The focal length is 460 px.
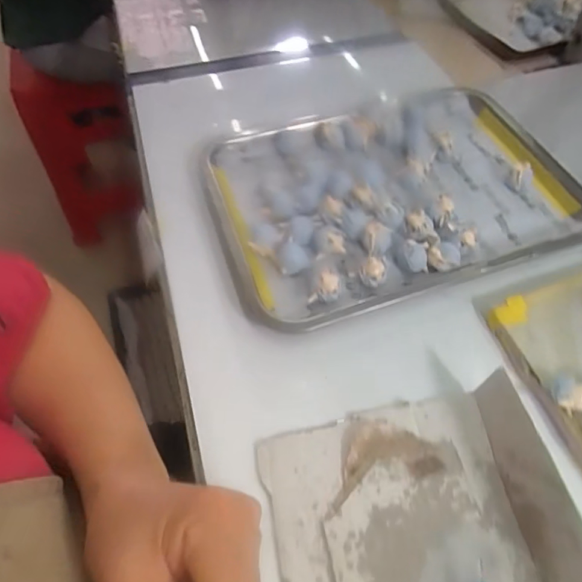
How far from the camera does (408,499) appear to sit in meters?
0.30

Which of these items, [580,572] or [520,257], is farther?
[520,257]

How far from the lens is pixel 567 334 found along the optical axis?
355mm

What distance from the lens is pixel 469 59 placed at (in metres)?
0.65

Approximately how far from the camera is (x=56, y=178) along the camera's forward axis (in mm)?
1698

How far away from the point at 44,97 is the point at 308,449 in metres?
1.44

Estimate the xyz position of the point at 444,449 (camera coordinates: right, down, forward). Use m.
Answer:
(0.109, 0.112, 0.311)

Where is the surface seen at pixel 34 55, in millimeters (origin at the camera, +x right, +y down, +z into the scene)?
(-622, -577, 1182)

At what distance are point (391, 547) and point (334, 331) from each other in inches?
6.14

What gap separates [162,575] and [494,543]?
0.20m

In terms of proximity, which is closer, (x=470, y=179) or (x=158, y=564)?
(x=158, y=564)

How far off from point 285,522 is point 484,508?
0.429 ft

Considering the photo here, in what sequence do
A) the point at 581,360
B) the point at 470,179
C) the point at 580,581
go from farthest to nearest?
the point at 470,179
the point at 581,360
the point at 580,581

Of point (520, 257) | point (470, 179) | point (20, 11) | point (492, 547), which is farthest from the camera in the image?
point (20, 11)

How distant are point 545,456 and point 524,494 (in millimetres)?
32

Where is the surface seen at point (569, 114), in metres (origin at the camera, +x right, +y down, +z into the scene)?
(0.349, -0.222, 0.541)

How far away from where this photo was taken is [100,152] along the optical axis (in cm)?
163.7

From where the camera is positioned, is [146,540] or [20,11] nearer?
[146,540]

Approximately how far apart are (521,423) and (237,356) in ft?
0.73

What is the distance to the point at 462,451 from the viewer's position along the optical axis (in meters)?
0.31

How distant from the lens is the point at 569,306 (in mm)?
367

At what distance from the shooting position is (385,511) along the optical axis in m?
0.29

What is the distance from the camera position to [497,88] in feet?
2.02
